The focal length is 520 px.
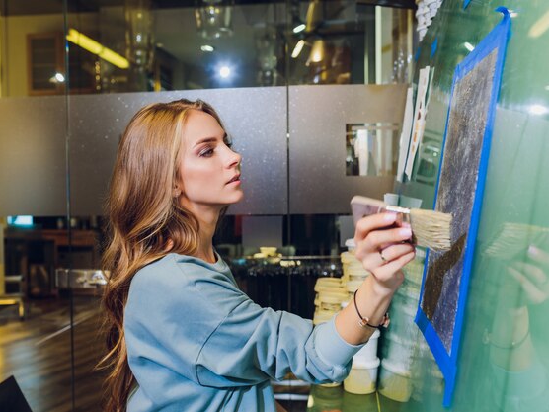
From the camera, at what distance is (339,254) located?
2.52 metres

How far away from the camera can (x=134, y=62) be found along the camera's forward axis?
10.1 ft

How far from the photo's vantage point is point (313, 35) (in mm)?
2648

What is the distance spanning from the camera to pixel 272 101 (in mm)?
2467

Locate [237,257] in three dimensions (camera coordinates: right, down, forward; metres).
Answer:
(-0.19, 0.26, 2.66)

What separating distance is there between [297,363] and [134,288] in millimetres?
364

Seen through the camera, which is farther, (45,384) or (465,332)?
(45,384)

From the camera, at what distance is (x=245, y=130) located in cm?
248

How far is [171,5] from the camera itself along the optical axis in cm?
309

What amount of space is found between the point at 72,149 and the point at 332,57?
1365 mm

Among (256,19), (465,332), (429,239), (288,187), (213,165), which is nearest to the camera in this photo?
(429,239)

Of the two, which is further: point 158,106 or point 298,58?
point 298,58

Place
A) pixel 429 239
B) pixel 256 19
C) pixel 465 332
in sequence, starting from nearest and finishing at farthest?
1. pixel 429 239
2. pixel 465 332
3. pixel 256 19

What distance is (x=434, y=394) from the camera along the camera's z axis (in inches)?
41.6

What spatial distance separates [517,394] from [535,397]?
0.05m

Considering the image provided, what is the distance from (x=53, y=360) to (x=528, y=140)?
8.76ft

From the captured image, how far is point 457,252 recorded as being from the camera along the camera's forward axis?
0.89m

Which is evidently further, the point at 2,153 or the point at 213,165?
the point at 2,153

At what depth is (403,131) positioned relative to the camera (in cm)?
197

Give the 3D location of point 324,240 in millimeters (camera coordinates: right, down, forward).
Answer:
(240, 166, 2505)

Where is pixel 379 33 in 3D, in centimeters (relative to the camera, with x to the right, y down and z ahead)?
(50, -82, 247)

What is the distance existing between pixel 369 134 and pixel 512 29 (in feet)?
5.40

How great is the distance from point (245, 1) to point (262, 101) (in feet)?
2.80
